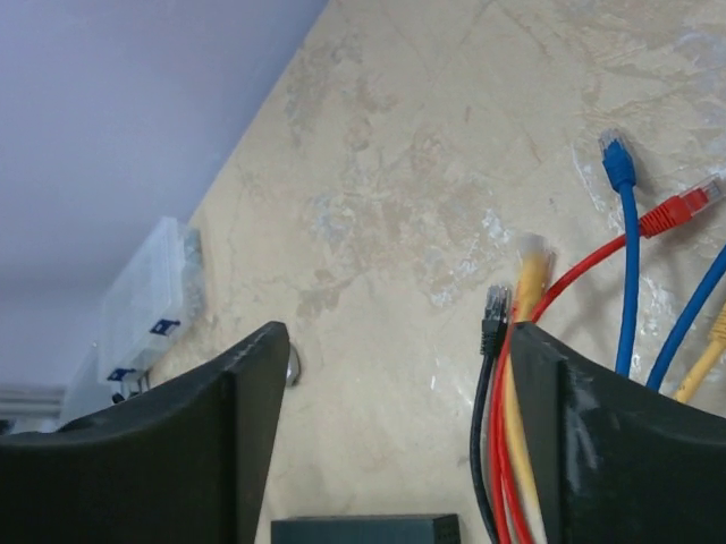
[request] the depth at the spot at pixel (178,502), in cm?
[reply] 7.8cm.
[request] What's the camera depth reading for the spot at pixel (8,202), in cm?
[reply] 62.2cm.
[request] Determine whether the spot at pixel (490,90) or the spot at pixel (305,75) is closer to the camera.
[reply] The spot at pixel (490,90).
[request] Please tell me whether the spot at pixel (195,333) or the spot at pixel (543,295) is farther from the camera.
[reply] The spot at pixel (195,333).
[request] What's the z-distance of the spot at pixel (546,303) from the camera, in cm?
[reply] 25.3cm.
